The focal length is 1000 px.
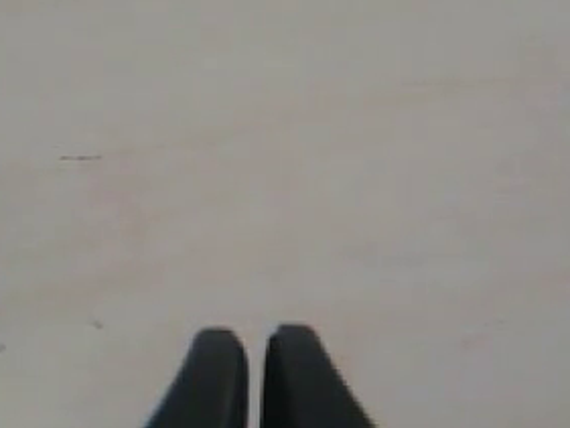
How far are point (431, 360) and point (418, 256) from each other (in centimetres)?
5.1

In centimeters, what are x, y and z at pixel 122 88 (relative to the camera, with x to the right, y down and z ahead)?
(-8.7, -6.7, 52.7)

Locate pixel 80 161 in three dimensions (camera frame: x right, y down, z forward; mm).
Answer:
(-100, -26, 483)

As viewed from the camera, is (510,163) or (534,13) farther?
(534,13)

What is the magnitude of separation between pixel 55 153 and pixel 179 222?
0.099 metres

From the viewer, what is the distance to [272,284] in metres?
0.388

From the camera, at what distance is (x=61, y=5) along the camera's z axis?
2.050 ft

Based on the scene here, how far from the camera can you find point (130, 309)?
1.298 ft

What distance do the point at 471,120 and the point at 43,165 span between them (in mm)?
206

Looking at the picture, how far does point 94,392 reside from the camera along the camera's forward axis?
36.6 cm

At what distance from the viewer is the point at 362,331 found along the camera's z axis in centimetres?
36.0

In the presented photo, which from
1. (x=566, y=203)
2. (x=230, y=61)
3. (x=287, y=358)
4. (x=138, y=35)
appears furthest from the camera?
(x=138, y=35)

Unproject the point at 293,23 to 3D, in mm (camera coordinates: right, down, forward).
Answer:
(5, -104, 540)

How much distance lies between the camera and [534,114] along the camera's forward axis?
17.01 inches

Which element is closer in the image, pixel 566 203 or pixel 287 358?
pixel 287 358

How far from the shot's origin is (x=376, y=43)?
505mm

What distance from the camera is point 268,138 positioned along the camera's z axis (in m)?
0.463

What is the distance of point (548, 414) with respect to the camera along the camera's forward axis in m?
0.318

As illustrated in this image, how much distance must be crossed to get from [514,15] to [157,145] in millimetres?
190

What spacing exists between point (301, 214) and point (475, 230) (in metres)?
0.073

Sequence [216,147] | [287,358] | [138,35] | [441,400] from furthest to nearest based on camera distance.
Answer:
[138,35] > [216,147] > [441,400] > [287,358]

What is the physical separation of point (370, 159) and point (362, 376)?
0.119 m

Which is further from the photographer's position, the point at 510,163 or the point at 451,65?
the point at 451,65
